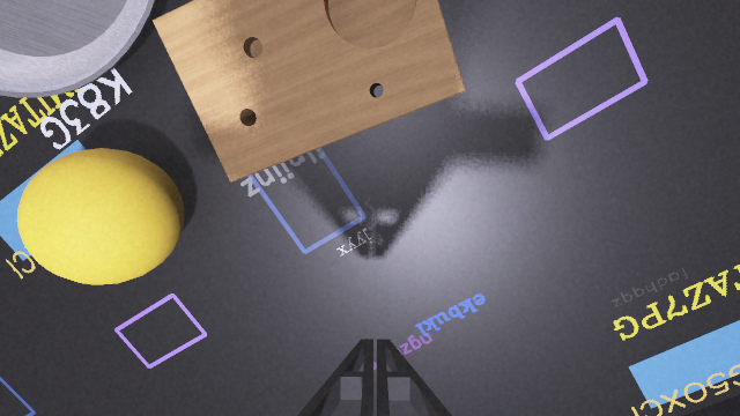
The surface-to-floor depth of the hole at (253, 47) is 0.006 metres.
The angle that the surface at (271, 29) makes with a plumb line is 90°.
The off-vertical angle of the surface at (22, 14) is 90°.
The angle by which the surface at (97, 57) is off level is 25°.
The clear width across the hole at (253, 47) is 0.007 metres.
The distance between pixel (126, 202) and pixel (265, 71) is 0.071 metres.
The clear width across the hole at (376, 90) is 0.005 metres.
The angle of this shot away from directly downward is 17°.
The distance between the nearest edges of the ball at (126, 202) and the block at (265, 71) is 0.026 metres.
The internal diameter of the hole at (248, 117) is 0.007 metres.
